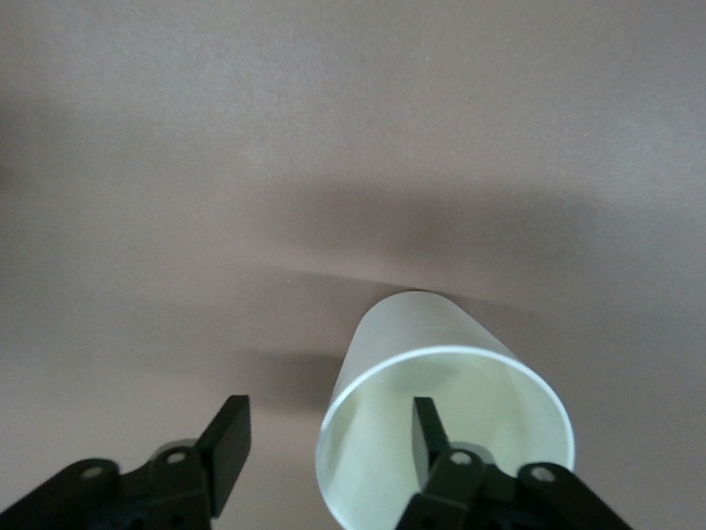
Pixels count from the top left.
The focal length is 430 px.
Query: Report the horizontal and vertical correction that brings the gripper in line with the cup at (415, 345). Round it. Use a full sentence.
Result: The sideways and vertical offset from the gripper's axis to the cup at (415, 345) is 3 cm right and 4 cm up.
